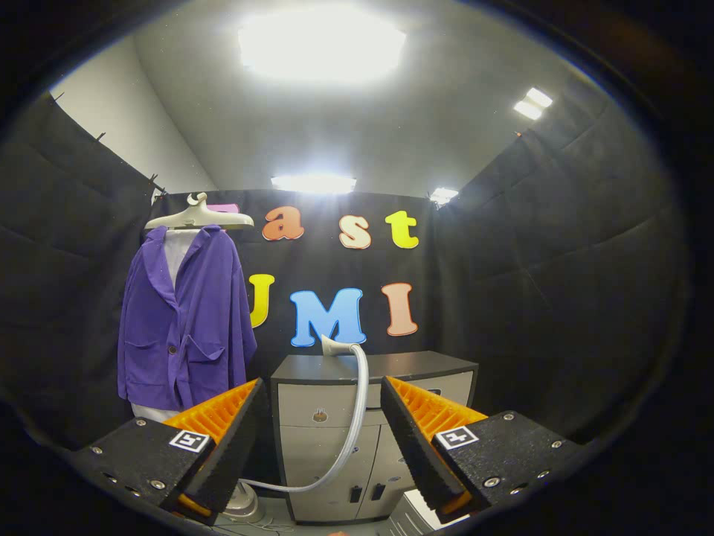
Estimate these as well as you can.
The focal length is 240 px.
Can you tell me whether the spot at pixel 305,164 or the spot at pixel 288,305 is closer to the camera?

the spot at pixel 288,305

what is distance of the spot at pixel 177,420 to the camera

about 68 mm

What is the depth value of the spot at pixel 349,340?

about 1094 mm

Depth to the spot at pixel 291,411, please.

about 451 mm

